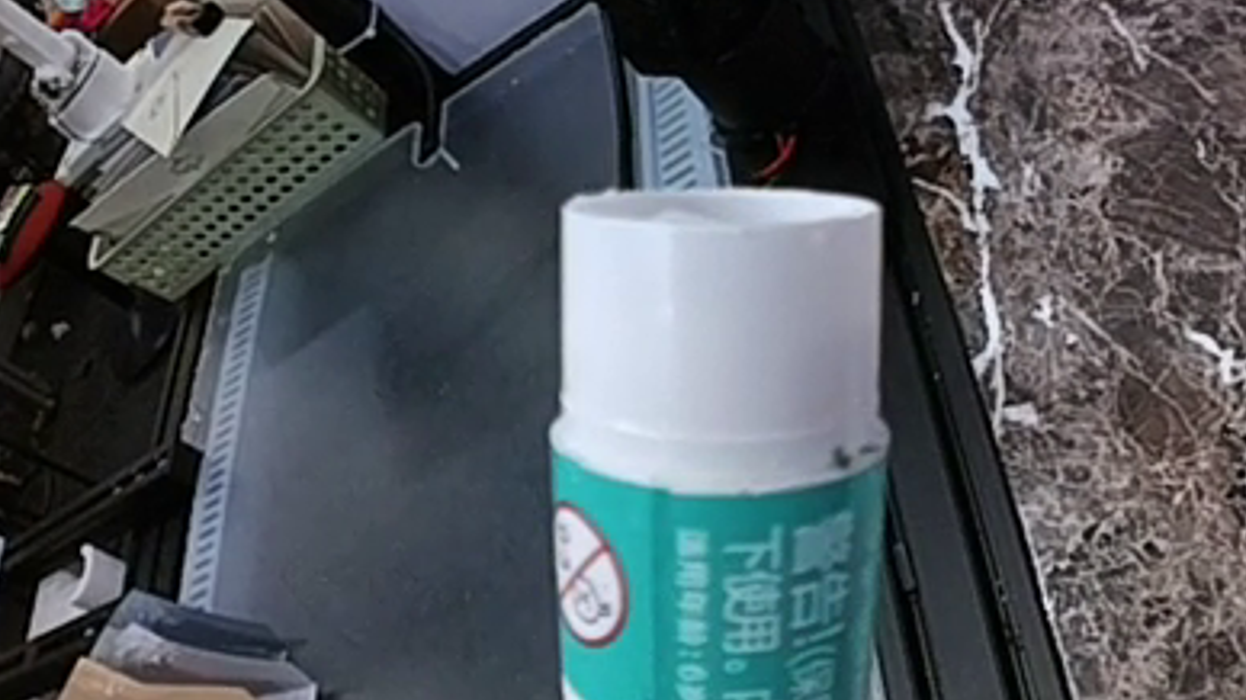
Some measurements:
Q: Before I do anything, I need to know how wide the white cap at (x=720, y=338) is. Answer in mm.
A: 20 mm wide.
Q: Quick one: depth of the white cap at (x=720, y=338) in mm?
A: About 64 mm.
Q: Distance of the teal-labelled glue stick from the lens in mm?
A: About 65 mm from the camera.
